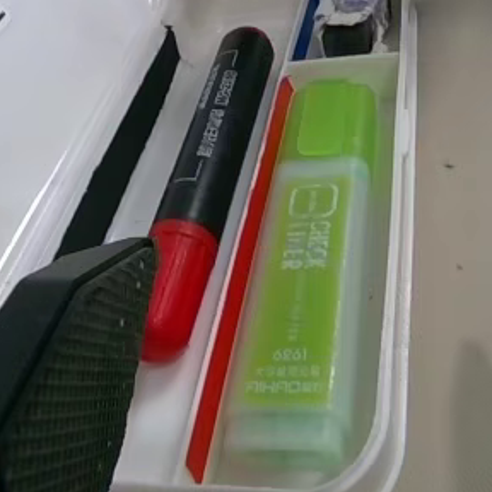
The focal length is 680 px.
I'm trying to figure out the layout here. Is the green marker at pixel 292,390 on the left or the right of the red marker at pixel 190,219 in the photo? right
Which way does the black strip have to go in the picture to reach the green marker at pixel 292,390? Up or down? down
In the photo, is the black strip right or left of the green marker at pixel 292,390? left
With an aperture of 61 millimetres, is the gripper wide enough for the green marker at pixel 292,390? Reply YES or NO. YES
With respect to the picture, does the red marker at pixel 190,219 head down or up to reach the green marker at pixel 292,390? down
